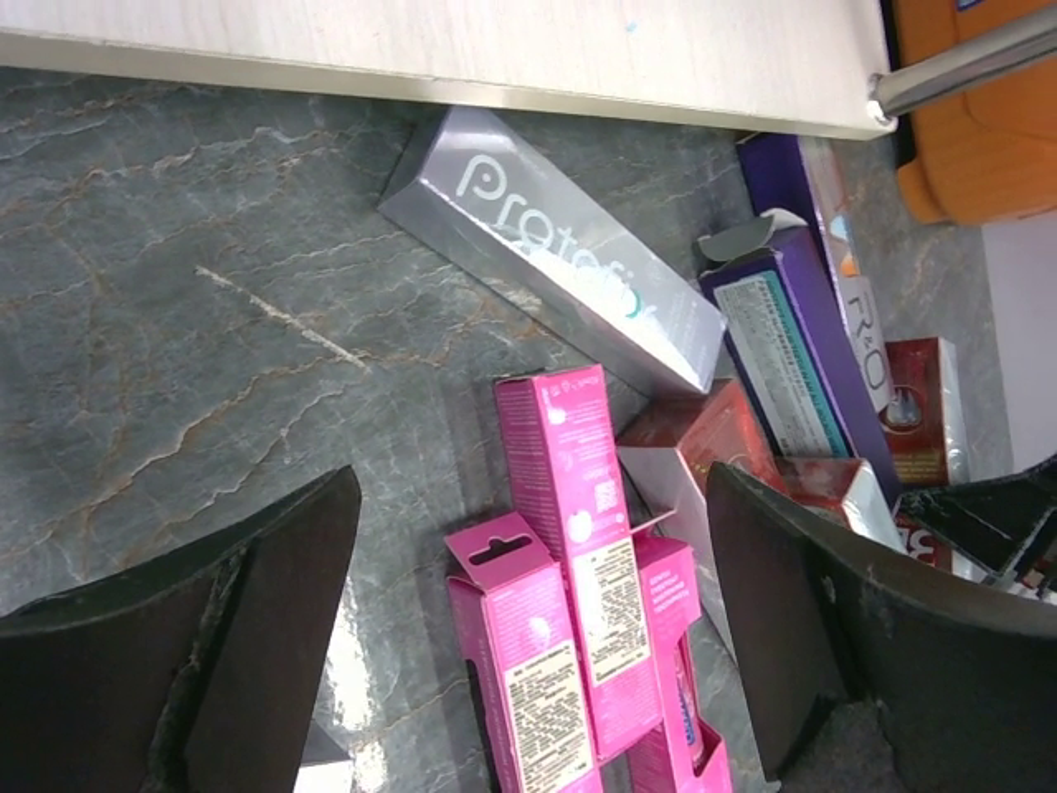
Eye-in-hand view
Tell me if the silver lettered carton near (471, 189) would slide into a 30 millimetres opening without touching the sides. Return a boolean.
False
What is the depth value of the silver lettered carton near (471, 189)?
234 millimetres
Need depth of the purple carton near (786, 339) from the camera.
358 millimetres
what is distance of the metal leg near (1021, 42) to the camera
325 millimetres
